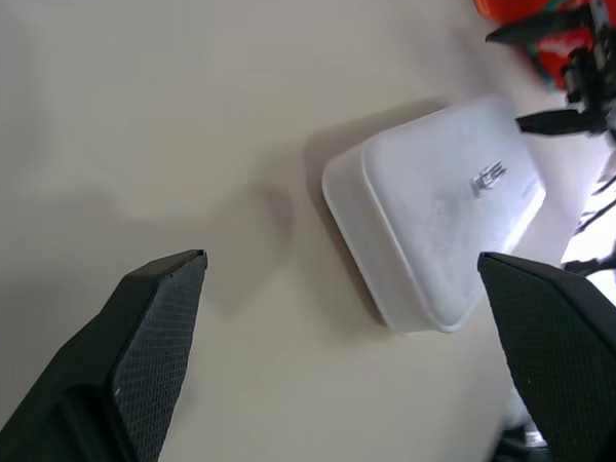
Compute the norm of the vector from the box located at 440,224 to the spot at pixel 607,104. Use centimeters. A rough figure will do. Write numbers in words. twenty-one centimetres
Can you tell me whether the box located at 440,224 or the spot at pixel 210,210 is closer to the camera? the spot at pixel 210,210
What's nearer the camera in this picture, the spot at pixel 559,275 or the spot at pixel 487,254? the spot at pixel 559,275
For this image, determine the depth of the spot at pixel 501,236. Use centimeters. A rough figure will do. Write numbers in words. twenty-two centimetres
Please give distance of the spot at pixel 501,236 from the spot at pixel 434,279. Use centimeters. A rough figure will do. Write numbers in words. seven centimetres
What's the camera's distance to the spot at pixel 434,279, in centimeters? A rough figure will do. Write numbers in words. seventeen centimetres
Would the spot at pixel 607,104 be more than 40 centimetres from the camera in this shot? no
is the spot at pixel 344,283 further away than 9 centimetres from cam yes
